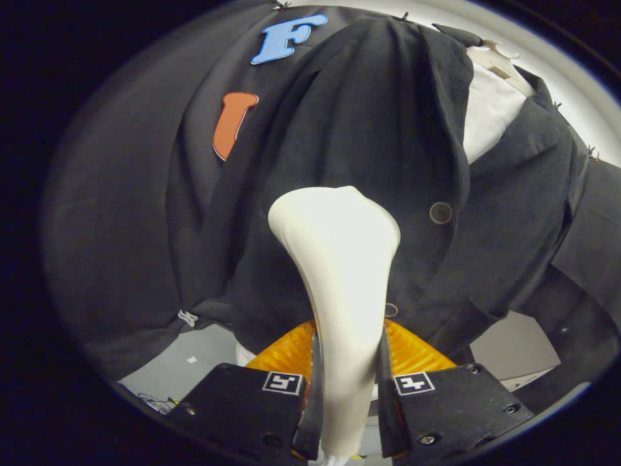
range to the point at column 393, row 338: 4.0 inches
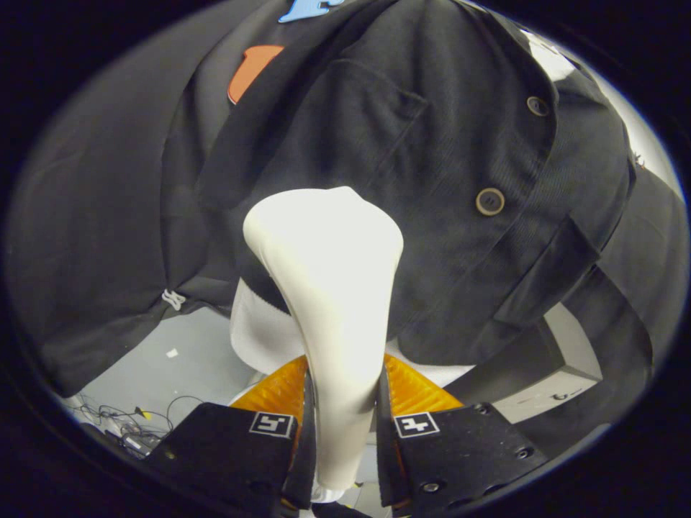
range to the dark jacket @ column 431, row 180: 5.9 inches
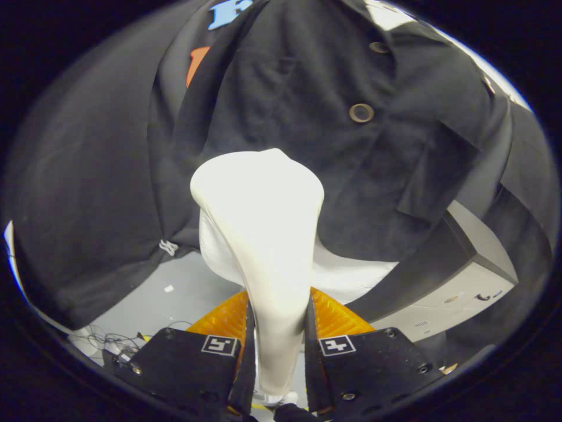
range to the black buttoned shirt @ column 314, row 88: 6.2 inches
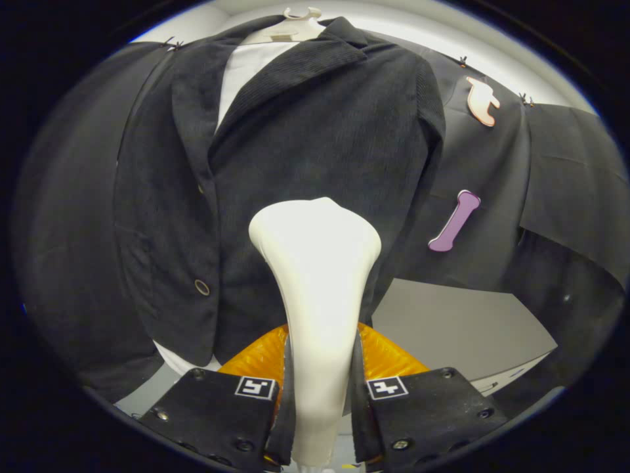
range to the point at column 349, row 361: 3.9 inches
